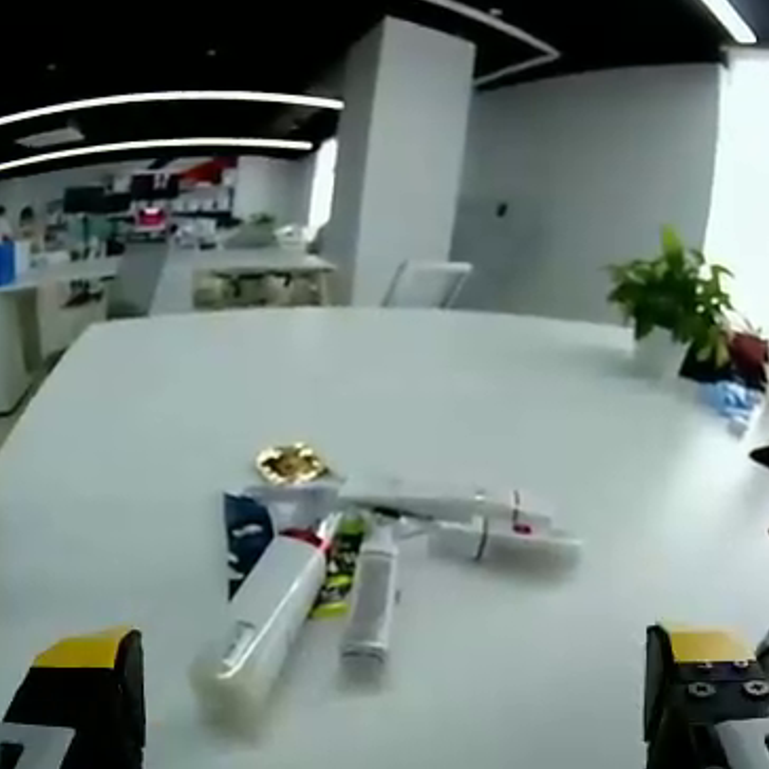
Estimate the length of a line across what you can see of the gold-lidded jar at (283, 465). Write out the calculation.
Actual size: about 6.5 cm
Endpoints: (259, 469), (321, 459)
Size in pixels = sqrt((321 - 259)^2 + (469 - 459)^2) = 63 px
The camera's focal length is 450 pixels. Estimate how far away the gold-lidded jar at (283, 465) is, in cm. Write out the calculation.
Depth = focal length * actual size / size in pixels = 450 * 6.5 / 63 = 46.4 cm
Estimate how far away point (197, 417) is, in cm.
52.1
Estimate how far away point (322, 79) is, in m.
3.553
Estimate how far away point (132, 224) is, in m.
4.128
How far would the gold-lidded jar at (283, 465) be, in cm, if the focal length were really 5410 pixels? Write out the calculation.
Depth = focal length * actual size / size in pixels = 5410 * 6.5 / 63 = 558.2 cm
